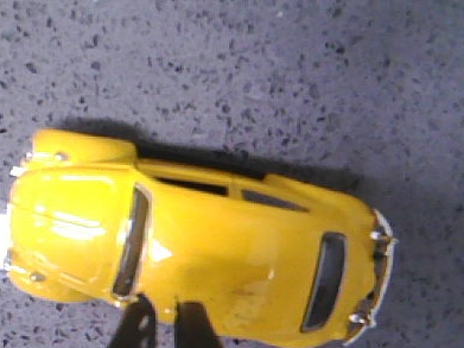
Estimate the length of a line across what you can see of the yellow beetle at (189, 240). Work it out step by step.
Real size ≈ 11.0 cm
Opposite edges: (9, 204), (387, 281)
Size in the image = √((387 - 9)² + (281 - 204)²) = 386 px
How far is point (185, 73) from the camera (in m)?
0.18
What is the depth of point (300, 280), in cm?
14.7
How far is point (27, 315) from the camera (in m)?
0.18
